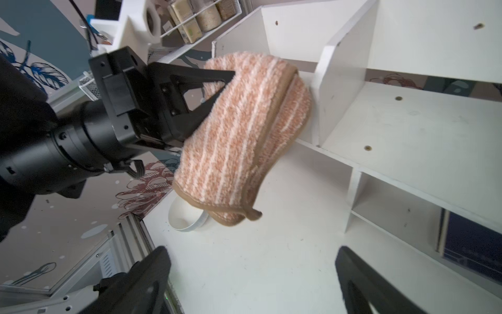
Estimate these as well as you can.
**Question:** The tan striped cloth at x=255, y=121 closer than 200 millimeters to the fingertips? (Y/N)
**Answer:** Y

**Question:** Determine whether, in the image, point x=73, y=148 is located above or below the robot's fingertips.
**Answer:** above

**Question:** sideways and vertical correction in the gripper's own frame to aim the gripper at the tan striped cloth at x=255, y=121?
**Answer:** right 3 millimeters, up 42 millimeters

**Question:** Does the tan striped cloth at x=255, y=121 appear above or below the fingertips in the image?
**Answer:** above

